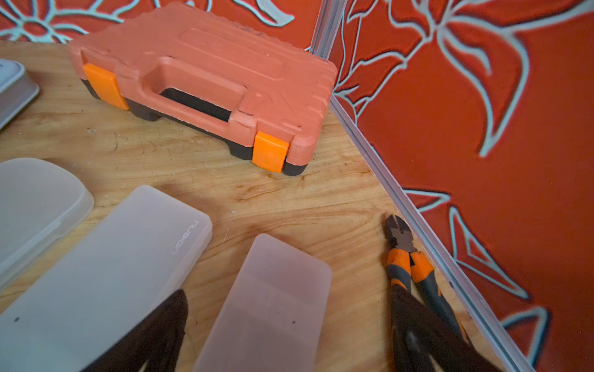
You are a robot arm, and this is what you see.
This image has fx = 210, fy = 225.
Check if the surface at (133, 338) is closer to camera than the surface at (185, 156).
yes
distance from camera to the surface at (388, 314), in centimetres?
18.2
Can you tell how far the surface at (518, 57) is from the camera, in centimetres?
20.2
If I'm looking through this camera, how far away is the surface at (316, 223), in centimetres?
22.0
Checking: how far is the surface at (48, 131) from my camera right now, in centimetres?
21.3
